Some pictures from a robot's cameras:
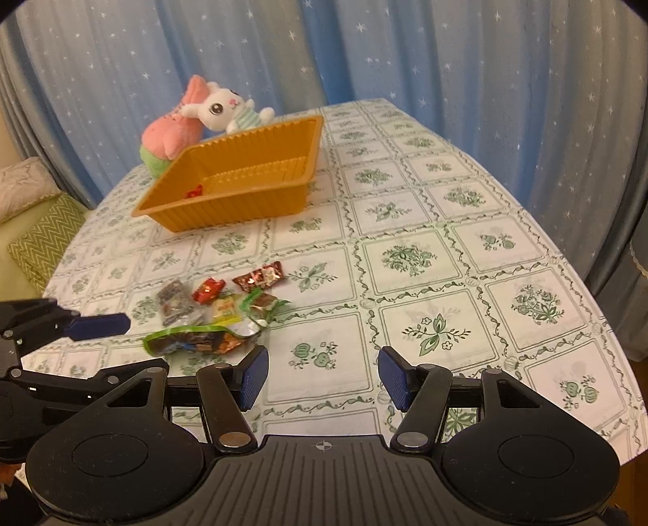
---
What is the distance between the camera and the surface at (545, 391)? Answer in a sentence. It's about 168 mm away.
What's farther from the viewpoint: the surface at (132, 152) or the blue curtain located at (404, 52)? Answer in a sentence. The more distant is the surface at (132, 152).
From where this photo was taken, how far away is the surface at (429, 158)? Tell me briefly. Roughly 421 mm.
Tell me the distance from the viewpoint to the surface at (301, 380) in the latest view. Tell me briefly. Maybe 225 mm.
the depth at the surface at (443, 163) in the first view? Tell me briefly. 406 mm, roughly.
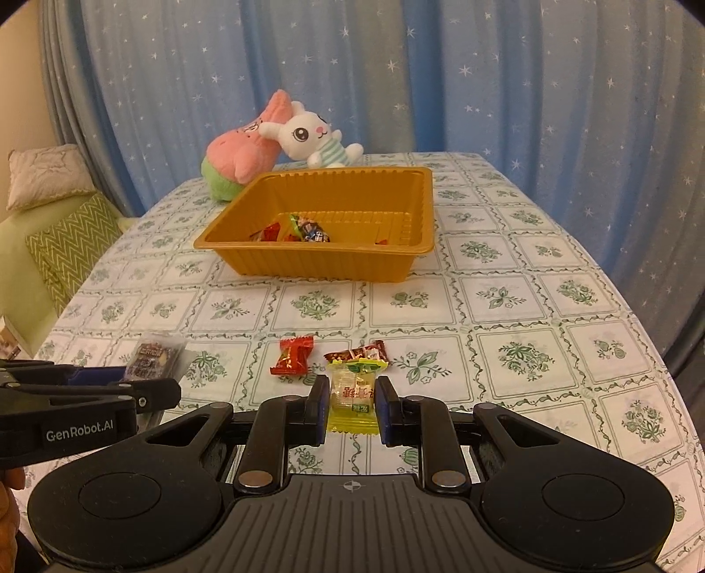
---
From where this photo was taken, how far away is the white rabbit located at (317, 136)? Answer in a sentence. It's roughly 554 mm from the lens.
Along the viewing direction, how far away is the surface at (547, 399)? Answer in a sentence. I'd estimate 228 mm.
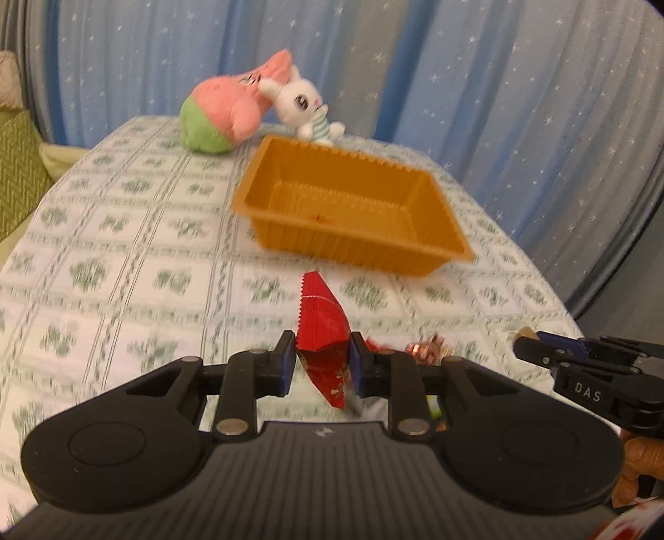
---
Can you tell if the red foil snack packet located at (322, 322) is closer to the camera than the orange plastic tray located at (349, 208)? Yes
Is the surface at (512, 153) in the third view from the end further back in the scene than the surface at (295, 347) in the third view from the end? Yes
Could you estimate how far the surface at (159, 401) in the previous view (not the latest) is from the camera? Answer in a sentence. It's 150 mm away.
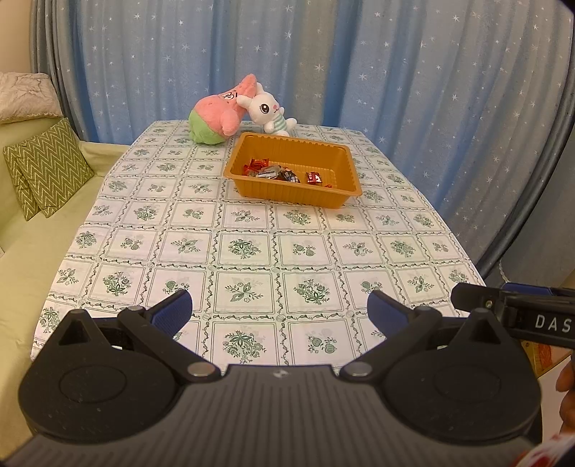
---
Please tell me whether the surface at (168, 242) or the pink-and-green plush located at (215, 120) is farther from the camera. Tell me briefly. The pink-and-green plush located at (215, 120), by depth.
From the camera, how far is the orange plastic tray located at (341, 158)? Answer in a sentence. I'd estimate 636 mm.
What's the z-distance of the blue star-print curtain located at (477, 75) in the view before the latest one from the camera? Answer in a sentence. Its depth is about 695 mm.
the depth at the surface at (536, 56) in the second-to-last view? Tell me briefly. Looks like 584 mm.
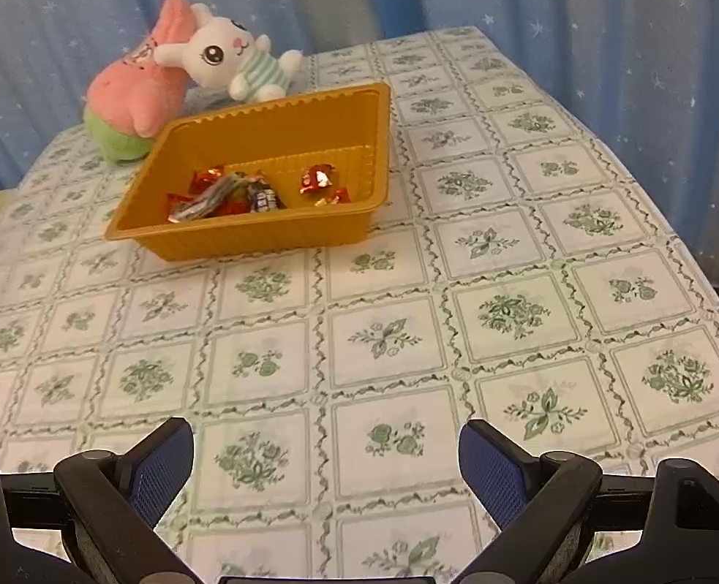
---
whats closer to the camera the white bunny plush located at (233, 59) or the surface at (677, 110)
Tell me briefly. the white bunny plush located at (233, 59)
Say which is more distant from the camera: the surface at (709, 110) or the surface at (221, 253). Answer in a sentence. The farther one is the surface at (709, 110).
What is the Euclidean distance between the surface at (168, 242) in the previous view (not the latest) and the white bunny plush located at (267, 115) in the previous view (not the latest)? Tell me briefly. About 468 mm, straight-line.
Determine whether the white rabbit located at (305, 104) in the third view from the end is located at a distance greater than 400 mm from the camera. Yes
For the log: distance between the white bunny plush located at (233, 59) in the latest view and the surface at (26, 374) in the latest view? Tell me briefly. Looks like 473 mm.
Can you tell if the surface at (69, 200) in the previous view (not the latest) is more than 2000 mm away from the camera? No
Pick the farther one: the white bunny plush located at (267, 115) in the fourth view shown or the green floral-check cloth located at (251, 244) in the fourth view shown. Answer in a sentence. That's the white bunny plush.
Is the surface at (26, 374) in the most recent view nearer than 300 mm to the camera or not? No
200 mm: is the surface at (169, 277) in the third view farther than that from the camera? Yes
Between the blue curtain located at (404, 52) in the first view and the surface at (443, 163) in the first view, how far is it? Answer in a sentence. I'd say 517 mm.
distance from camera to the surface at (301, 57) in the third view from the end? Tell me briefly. Depth: 706 mm.
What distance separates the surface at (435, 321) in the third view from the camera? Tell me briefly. Approximately 322 mm.
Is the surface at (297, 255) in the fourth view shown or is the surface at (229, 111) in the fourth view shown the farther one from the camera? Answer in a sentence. The surface at (229, 111) in the fourth view shown is further.
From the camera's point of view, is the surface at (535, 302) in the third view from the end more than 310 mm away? Yes
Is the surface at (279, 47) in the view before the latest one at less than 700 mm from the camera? No
